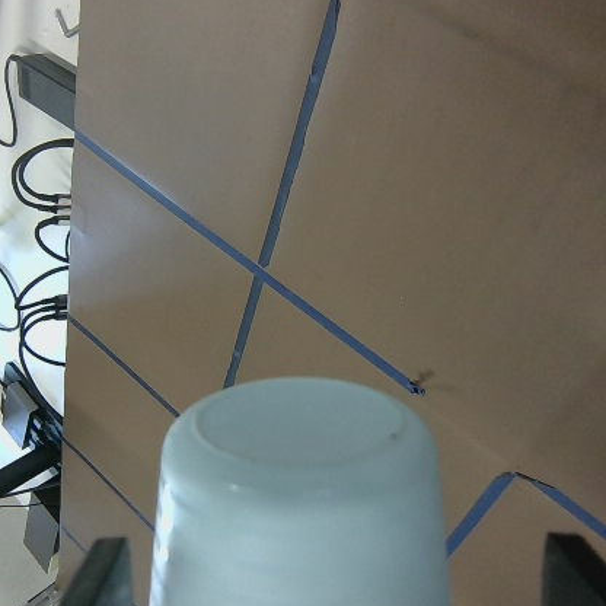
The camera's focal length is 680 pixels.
What would it take, sideways and vertically, for the arm to point at the white cup seen at 300,539, in cm? -> left 0.8, then up 1.9
depth from camera for the white cup seen at 300,539
Use cm. Just the number. -> 12.4
